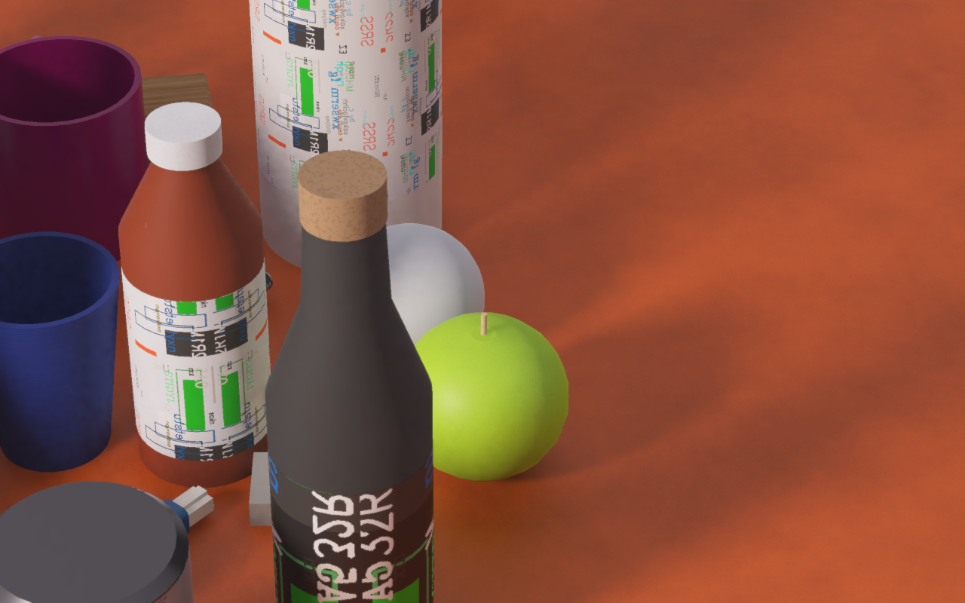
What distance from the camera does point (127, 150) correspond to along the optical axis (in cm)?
117.0

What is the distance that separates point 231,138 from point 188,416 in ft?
0.906

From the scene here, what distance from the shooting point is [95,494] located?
2.930ft

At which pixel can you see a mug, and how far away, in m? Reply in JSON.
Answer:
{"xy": [71, 155], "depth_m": 1.150}

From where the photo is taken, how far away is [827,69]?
134.3cm

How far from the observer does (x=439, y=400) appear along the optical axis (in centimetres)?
103.0

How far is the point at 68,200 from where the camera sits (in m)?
1.164

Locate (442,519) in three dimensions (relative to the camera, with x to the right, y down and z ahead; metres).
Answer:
(-0.017, 0.091, 1.049)

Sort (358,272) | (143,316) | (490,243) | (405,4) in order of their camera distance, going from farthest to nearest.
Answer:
(490,243), (405,4), (143,316), (358,272)

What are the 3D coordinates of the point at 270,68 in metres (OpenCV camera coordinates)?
(-0.096, -0.106, 1.138)

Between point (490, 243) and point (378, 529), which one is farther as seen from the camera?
point (490, 243)

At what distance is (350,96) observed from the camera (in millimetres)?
1129

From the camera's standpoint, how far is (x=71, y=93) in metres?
1.219

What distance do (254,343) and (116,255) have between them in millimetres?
182

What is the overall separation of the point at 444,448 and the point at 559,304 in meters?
0.156

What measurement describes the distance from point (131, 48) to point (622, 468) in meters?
0.428

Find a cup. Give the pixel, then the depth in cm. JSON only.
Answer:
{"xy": [58, 355], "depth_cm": 102.6}

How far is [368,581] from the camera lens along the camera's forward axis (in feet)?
2.993

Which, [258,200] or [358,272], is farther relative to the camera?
[258,200]
